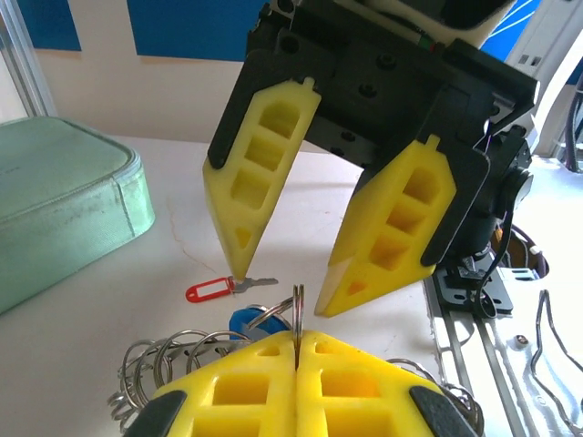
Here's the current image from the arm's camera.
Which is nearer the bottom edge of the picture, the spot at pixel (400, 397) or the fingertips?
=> the spot at pixel (400, 397)
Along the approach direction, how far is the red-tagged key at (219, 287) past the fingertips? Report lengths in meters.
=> 0.228
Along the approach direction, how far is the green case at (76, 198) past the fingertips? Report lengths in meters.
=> 0.250
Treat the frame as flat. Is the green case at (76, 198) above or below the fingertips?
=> above
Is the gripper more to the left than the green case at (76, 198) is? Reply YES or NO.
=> NO
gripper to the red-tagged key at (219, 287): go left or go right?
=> left
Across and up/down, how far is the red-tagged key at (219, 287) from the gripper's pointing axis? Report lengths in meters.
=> 0.077 left, then 0.149 down
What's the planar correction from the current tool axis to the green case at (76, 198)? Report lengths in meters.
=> 0.214 left, then 0.061 down
